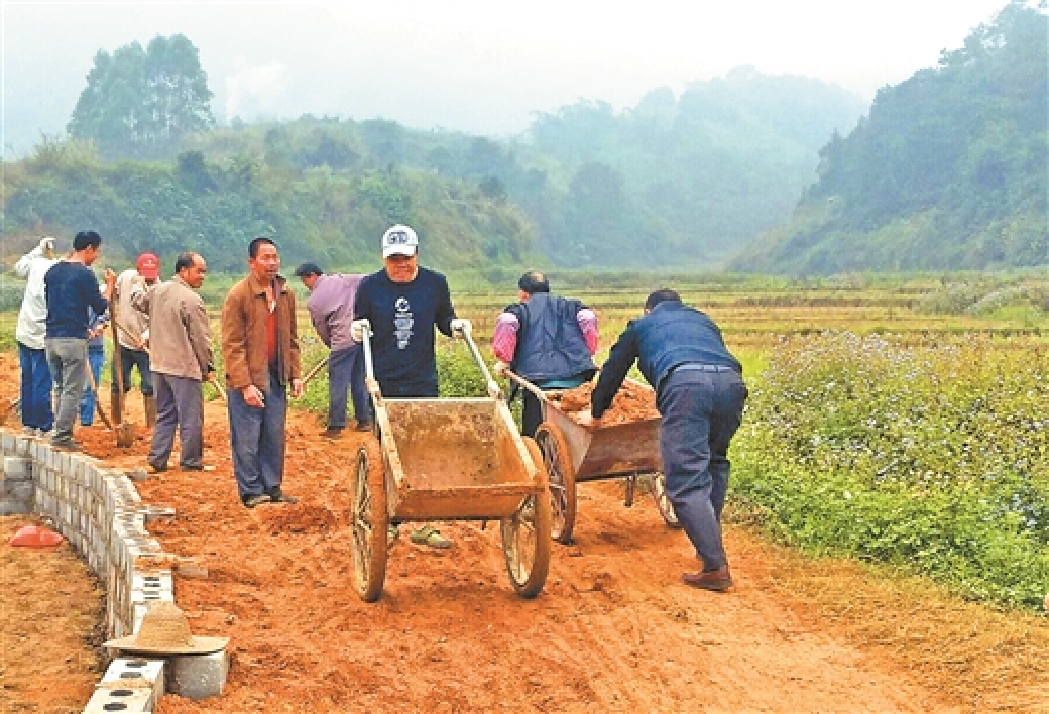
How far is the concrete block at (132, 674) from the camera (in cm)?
412.1
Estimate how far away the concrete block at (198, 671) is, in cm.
435.5
